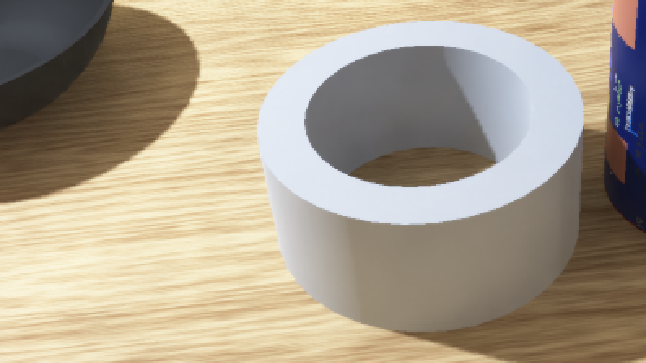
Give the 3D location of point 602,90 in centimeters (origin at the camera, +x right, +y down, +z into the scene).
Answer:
(11.3, -3.7, 41.5)

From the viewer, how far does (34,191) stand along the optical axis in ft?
1.347

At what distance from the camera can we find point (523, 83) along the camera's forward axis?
347 mm

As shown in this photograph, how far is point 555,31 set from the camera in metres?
0.449

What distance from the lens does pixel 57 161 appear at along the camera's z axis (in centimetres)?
42.3

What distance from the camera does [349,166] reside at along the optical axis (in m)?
0.393

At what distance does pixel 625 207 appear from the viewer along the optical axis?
0.351m

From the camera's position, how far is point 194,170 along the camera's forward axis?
16.08 inches

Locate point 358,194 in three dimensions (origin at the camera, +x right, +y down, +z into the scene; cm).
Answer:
(1.1, 0.4, 31.5)

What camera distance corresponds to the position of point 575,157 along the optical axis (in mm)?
321

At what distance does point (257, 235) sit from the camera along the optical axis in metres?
0.376
